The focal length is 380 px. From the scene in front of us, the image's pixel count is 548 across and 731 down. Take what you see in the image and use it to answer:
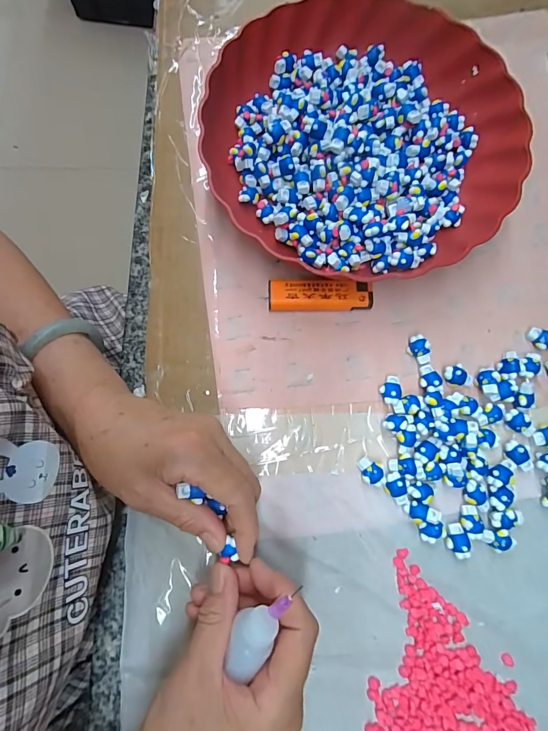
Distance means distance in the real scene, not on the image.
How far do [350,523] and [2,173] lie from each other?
1562 mm

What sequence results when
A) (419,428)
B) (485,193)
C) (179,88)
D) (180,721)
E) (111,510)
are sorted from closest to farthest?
(180,721) → (111,510) → (419,428) → (485,193) → (179,88)

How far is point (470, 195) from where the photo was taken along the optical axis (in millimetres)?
322

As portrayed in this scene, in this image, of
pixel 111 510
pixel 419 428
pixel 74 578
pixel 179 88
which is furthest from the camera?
pixel 179 88

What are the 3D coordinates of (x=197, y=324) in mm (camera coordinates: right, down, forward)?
(-62, -33, 296)

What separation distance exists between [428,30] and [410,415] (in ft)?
1.073

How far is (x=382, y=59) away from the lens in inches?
13.22

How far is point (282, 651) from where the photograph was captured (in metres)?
0.196

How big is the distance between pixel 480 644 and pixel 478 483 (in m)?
0.103

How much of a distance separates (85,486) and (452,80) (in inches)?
16.78

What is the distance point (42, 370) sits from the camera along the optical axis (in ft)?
0.779

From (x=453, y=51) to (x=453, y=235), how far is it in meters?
0.161

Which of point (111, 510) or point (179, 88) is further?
point (179, 88)

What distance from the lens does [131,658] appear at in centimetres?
24.9

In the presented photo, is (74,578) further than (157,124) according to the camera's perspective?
No

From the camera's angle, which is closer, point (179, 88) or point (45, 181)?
point (179, 88)

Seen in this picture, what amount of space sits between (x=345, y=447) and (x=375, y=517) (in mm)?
52

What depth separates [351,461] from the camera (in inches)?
11.07

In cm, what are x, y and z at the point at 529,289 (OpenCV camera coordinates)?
(20.9, -6.3, 32.3)

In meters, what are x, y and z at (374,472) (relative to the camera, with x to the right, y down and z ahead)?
(0.070, 0.075, 0.272)

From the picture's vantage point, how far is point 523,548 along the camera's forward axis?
27.9cm

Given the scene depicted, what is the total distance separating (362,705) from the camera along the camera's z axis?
25.4cm

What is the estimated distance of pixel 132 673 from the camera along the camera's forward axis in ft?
0.818
